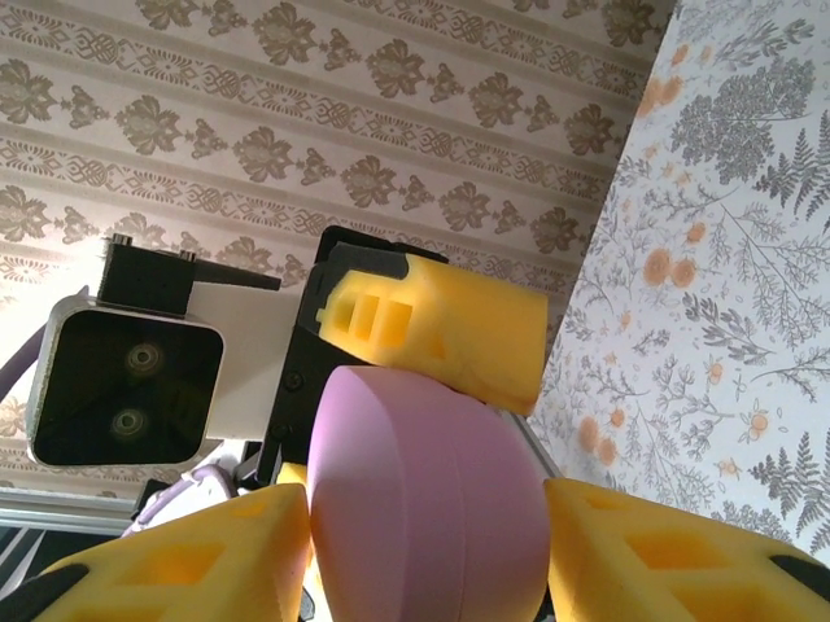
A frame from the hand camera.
Query: In the wrist camera image, does the gripper need to move up or down to point straight at the case at (428, 493)? Tell me briefly.
Result: Should be up.
